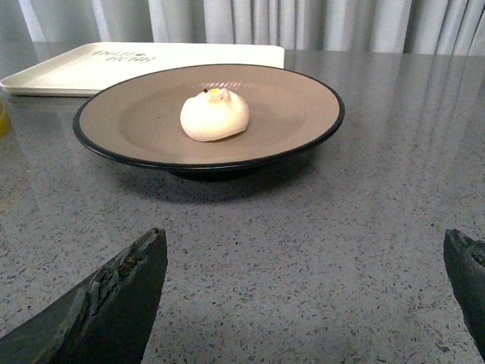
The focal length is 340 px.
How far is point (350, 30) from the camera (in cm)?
67.9
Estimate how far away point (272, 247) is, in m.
0.215
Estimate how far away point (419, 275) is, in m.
0.197
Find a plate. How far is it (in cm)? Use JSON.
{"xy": [129, 123], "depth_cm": 30.4}
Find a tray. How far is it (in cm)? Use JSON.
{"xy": [92, 68], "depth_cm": 55.7}
